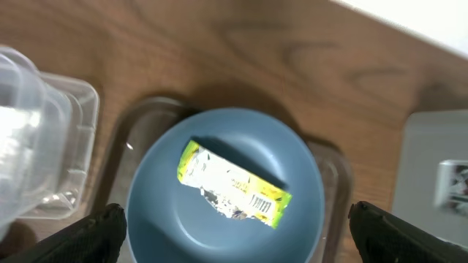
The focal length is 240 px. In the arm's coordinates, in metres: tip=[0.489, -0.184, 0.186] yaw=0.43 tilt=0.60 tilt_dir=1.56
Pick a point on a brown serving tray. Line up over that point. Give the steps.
Brown serving tray: at (159, 112)
Going straight down, the gripper lands at: (191, 174)
Offset right in the picture ~ -0.035 m
Offset up in the picture ~ 0.068 m
Picture right, in the arm's axes = (cos(yaw), sin(yaw)) = (cos(0.43), sin(0.43)) = (0.909, 0.417)
Picture up, in the arm's axes = (-sin(yaw), cos(yaw)) = (-0.417, 0.909)
Move = offset right * picture right + offset up * picture up = -0.035 * (0.909, 0.417) + 0.068 * (-0.417, 0.909) = (-0.060, 0.047) m
Goal = tip + move = (0.489, -0.184) + (-0.060, 0.047) = (0.429, -0.137) m
Distance to move = sqrt((-0.060)**2 + 0.047**2) = 0.076 m
Lined up already (within 0.02 m)? 0.076 >= 0.02, so no
